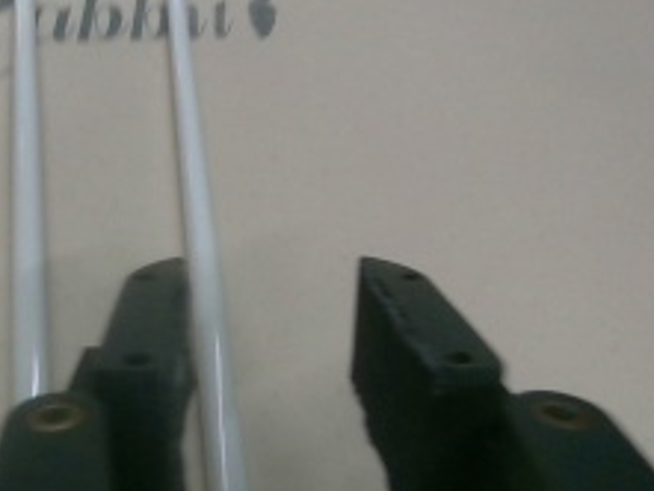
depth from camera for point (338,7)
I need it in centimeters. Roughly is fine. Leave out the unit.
20

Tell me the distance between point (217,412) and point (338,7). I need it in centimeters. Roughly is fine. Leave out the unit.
13

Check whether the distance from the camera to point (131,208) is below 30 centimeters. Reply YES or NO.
YES.

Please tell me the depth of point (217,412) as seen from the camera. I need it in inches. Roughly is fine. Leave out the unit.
5

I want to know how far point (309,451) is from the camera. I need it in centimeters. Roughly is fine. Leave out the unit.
13

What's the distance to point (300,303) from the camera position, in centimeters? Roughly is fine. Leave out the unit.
14

